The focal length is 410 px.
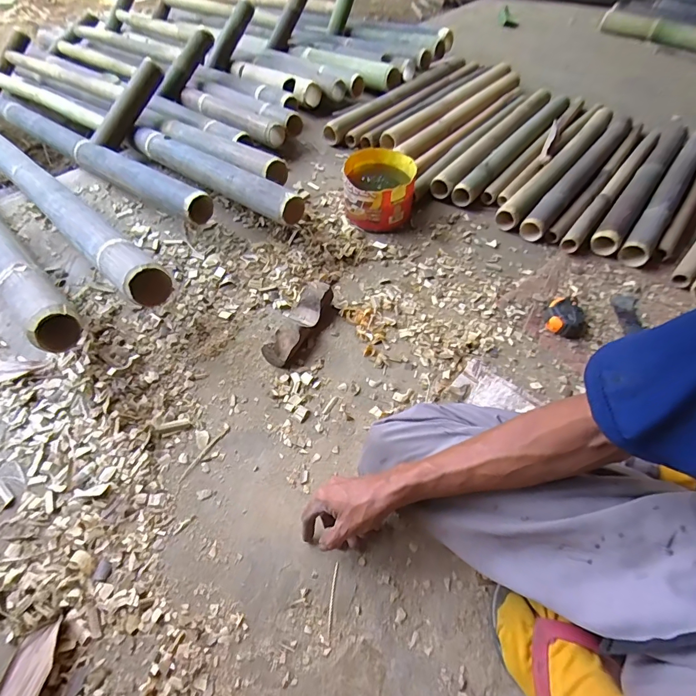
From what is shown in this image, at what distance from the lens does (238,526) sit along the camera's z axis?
511 mm

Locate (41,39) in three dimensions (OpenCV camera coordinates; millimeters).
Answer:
(-1255, -1266, 1666)

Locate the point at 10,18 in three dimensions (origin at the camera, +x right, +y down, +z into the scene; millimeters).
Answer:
(-1425, -1394, 1718)

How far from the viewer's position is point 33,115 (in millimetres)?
1027

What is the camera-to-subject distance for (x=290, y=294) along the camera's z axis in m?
0.729

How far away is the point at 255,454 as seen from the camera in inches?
22.19

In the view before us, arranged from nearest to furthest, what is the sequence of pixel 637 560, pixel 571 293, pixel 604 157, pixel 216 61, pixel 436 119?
pixel 637 560
pixel 571 293
pixel 604 157
pixel 436 119
pixel 216 61

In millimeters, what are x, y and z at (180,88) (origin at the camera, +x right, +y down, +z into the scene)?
(-458, -710, 1113)

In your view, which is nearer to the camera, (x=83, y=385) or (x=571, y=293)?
(x=83, y=385)

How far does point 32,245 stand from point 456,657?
954mm

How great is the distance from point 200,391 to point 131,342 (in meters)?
0.147

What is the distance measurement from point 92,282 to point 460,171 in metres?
0.770

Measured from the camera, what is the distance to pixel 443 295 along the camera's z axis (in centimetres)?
74.3

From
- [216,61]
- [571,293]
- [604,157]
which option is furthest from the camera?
[216,61]

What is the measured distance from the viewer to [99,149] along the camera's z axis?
2.871 feet

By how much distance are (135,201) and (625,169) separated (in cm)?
106.6

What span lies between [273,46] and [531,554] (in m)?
1.502

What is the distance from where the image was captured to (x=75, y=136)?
37.14 inches

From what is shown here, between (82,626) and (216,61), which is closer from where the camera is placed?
(82,626)

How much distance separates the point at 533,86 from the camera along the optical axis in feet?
4.722

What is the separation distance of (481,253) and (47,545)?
81.7 centimetres

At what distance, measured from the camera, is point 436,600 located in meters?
0.474

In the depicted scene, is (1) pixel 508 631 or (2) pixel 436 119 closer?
(1) pixel 508 631
